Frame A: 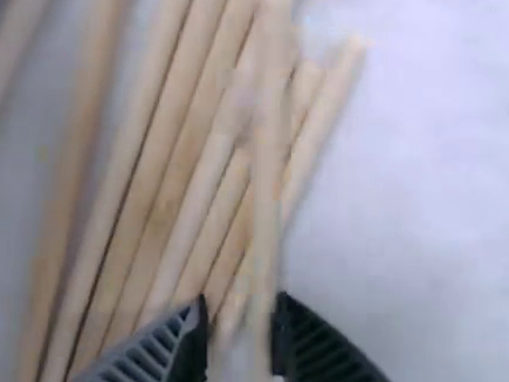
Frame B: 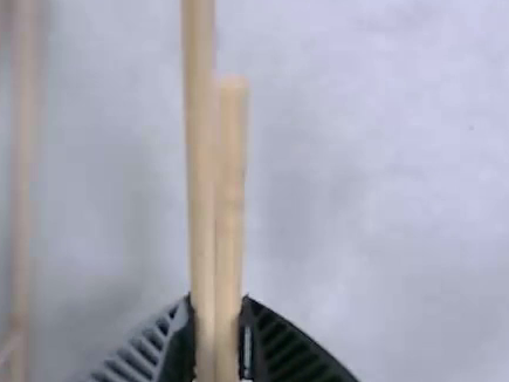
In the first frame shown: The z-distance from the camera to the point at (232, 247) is 5.8 in.
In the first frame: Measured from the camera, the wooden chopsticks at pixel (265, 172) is 5.5 in away.
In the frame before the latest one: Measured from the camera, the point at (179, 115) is 5.4 in away.
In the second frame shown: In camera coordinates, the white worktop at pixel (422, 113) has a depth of 6.2 in.
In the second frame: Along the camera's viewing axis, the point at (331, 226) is 6.7 in out.
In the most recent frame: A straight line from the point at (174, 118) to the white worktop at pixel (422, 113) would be 2.8 in long.
